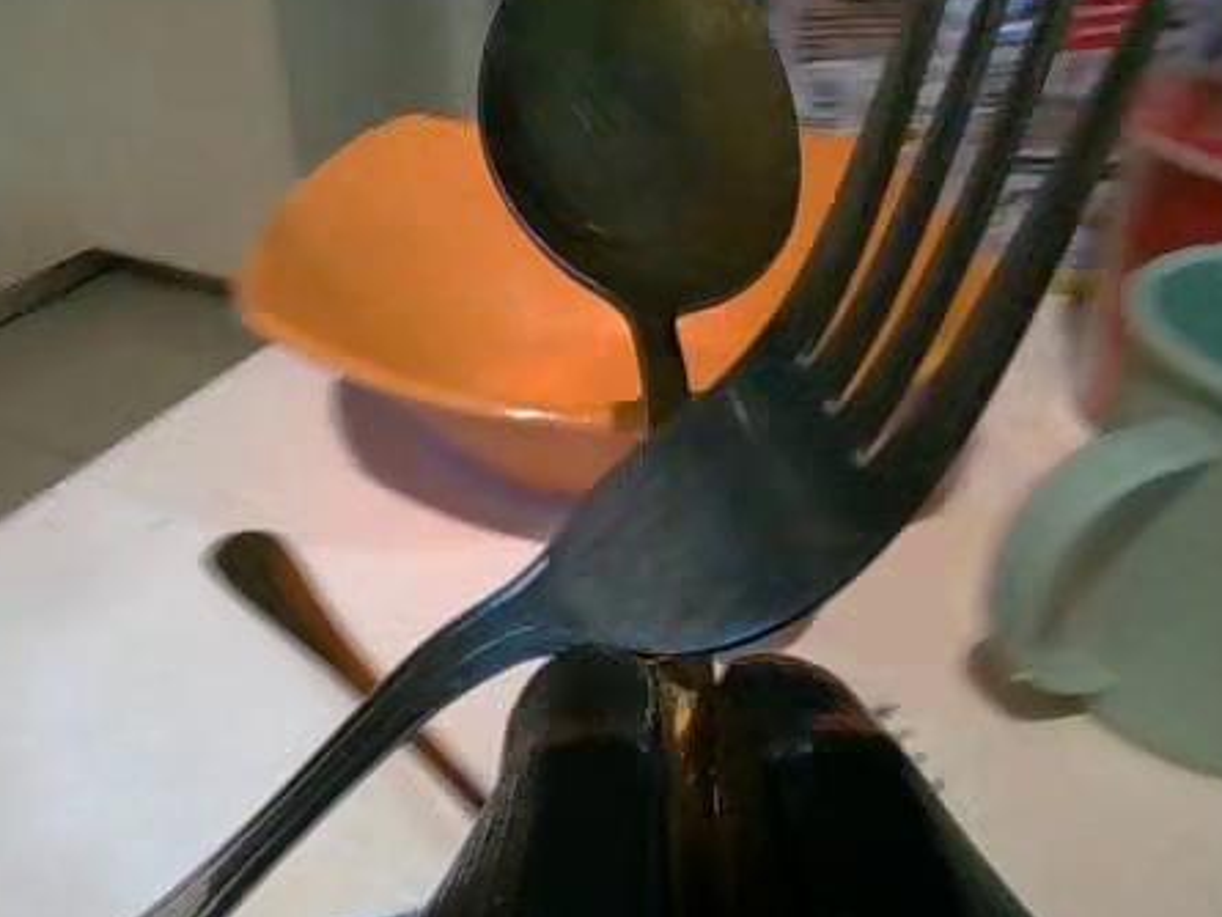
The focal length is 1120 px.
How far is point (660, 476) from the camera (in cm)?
11.6
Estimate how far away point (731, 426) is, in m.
0.117
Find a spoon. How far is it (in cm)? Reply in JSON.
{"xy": [641, 127], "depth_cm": 13.0}
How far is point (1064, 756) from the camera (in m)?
0.219
